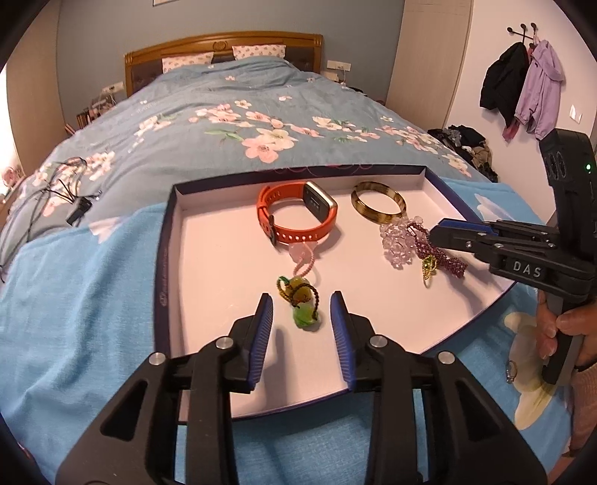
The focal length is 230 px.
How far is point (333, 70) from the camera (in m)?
1.805
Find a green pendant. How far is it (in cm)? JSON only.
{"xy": [303, 310], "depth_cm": 13.7}
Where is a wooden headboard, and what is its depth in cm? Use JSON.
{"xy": [303, 47], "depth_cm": 149.9}
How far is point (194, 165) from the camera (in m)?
0.357
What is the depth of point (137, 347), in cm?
11.0
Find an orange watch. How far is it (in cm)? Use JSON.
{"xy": [320, 204], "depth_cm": 19.8}
